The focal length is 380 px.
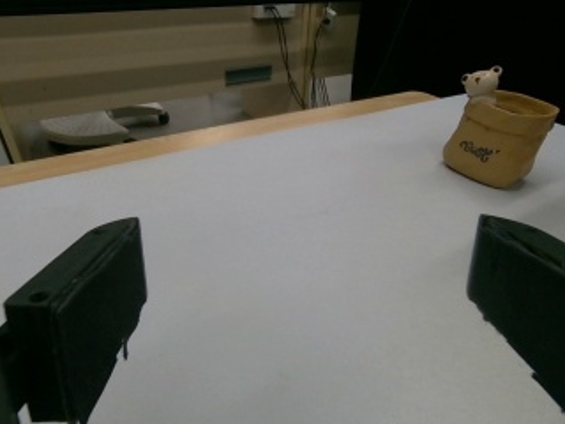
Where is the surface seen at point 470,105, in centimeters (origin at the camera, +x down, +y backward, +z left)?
(-10.4, -38.1, -18.3)

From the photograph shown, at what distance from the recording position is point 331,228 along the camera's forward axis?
321 millimetres

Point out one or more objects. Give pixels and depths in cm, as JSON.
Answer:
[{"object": "pouch", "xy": [500, 136], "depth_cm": 36.5}]

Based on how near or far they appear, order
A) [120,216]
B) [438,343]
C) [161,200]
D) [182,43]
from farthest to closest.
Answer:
[182,43], [161,200], [120,216], [438,343]

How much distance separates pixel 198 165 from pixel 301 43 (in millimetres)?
1313

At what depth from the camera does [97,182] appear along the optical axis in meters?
0.362

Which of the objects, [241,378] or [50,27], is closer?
[241,378]

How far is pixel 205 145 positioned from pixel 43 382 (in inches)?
15.68

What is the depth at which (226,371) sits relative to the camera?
0.208 meters

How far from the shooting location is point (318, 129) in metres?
0.496

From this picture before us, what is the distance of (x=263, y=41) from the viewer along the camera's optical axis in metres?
1.479

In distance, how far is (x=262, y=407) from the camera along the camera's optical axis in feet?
0.634

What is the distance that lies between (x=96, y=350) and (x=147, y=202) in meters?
0.287

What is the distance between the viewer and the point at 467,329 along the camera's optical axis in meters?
0.242

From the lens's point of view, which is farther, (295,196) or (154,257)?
(295,196)

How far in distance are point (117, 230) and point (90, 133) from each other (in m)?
1.782

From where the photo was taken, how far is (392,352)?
0.225 m

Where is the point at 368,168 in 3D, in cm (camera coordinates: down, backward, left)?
(-4.6, -41.3, -9.1)
